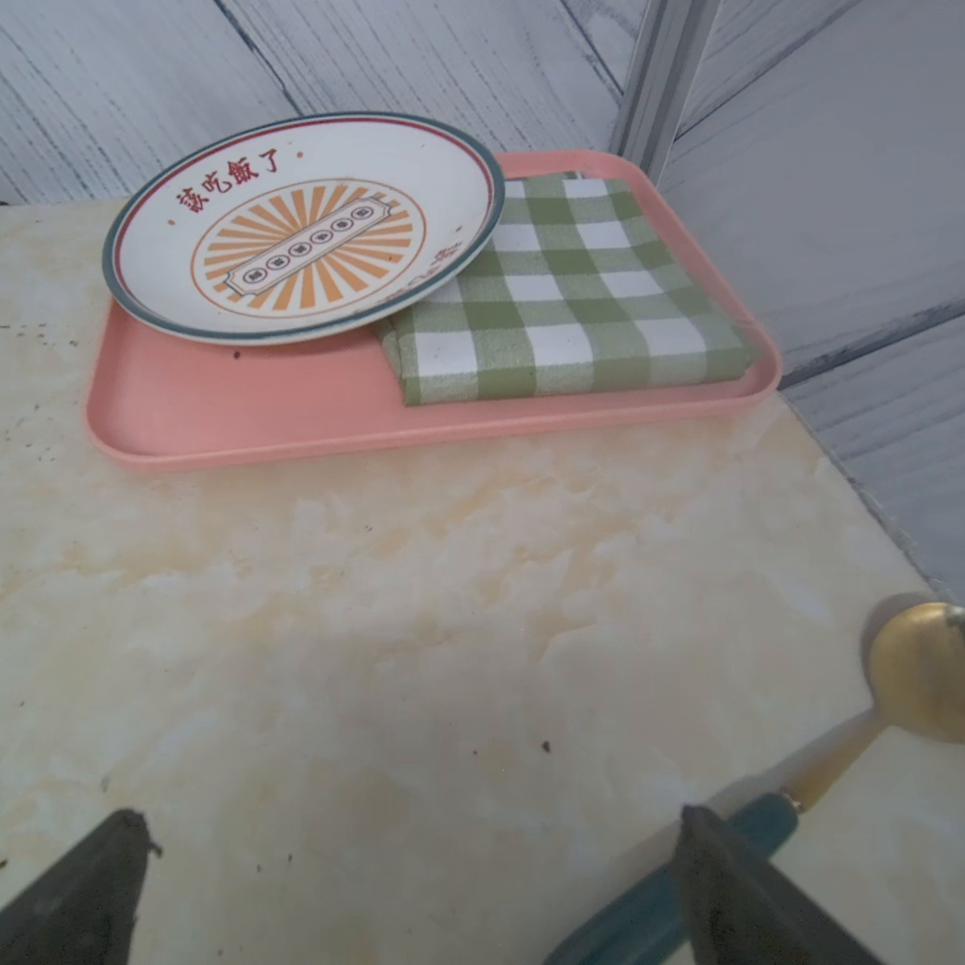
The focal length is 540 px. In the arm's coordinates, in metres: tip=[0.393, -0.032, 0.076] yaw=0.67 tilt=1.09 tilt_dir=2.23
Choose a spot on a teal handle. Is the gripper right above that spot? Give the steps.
Teal handle: pixel (652, 917)
Going straight down, the gripper lands at: (410, 858)
Offset right in the picture ≈ 0.061 m
Offset up in the picture ≈ -0.011 m
Picture right, in the arm's axes = (cos(yaw), sin(yaw)) = (cos(0.67), sin(0.67)) = (0.784, 0.621)
Picture up, in the arm's axes = (-sin(yaw), cos(yaw)) = (-0.621, 0.784)
Move = offset right × picture right + offset up × picture up = 0.061 × (0.784, 0.621) + (-0.011) × (-0.621, 0.784) = (0.055, 0.029) m
New position = tip + move = (0.393, -0.032) + (0.055, 0.029) = (0.448, -0.003) m
Distance to move = √(0.055² + 0.029²) = 0.062 m
Lined up (within 0.02 m)? 0.062 ≥ 0.02, so no
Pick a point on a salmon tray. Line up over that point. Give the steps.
Salmon tray: pixel (236, 409)
Going straight down, the gripper lands at: (410, 858)
Offset right in the picture ≈ -0.078 m
Offset up in the picture ≈ 0.153 m
Picture right, in the arm's axes = (cos(yaw), sin(yaw)) = (cos(0.67), sin(0.67)) = (0.784, 0.621)
Picture up, in the arm's axes = (-sin(yaw), cos(yaw)) = (-0.621, 0.784)
Move = offset right × picture right + offset up × picture up = -0.078 × (0.784, 0.621) + 0.153 × (-0.621, 0.784) = (-0.156, 0.072) m
New position = tip + move = (0.393, -0.032) + (-0.156, 0.072) = (0.237, 0.040) m
Distance to move = √((-0.156)² + 0.072²) = 0.172 m
Already lined up (within 0.02 m)? 0.172 ≥ 0.02, so no
